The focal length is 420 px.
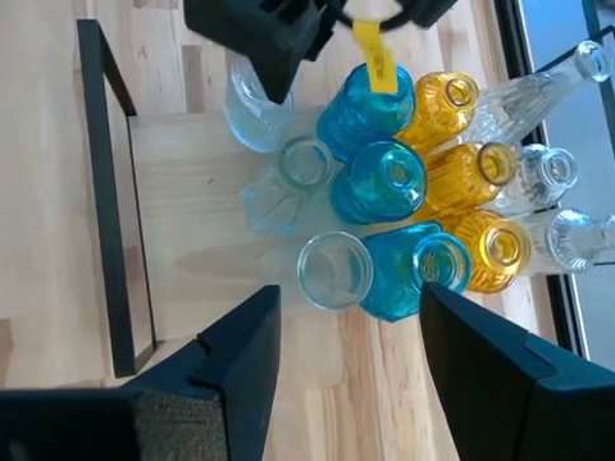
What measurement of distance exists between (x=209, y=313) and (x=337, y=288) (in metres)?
0.157

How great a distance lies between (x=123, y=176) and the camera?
14.72 inches

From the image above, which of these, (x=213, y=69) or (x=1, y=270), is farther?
(x=213, y=69)

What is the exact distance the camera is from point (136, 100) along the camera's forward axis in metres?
0.415

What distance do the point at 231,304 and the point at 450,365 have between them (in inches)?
11.78

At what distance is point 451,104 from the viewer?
1.120 feet

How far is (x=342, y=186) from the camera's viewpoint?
35.1 centimetres

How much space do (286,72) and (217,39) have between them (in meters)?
0.034

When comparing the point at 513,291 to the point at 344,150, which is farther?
the point at 513,291

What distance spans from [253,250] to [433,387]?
9.96 inches

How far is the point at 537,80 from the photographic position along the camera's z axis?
1.179 feet

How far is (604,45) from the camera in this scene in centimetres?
34.6

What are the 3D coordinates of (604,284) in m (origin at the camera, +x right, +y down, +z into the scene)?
(1.150, 0.211, 1.586)

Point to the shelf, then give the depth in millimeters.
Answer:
(171, 243), 360 millimeters

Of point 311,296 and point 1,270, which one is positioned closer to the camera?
point 311,296

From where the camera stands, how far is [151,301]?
1.147ft

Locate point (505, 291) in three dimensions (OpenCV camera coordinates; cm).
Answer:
(23.6, 7.3, 49.2)

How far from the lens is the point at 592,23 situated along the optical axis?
5.768ft
